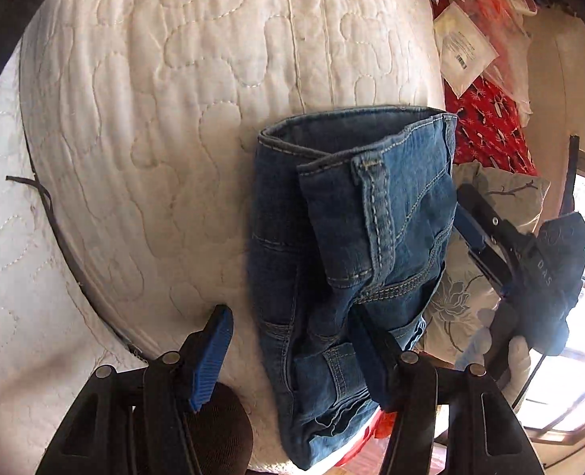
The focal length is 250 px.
The floral pillow located at (454, 299) appears at a camera distance of five hundred sixty-one millimetres.
The depth of the surface at (258, 59) is seventy-five millimetres.
The distance from the white quilted mattress located at (162, 123) to the surface at (326, 404) is two hundred one millimetres.
The distance between the lens and the surface at (326, 404) is one hundred fifty-six millimetres.
Between the white quilted mattress located at (162, 123) and the surface at (160, 298), the greater distance from the camera belongs to the surface at (160, 298).
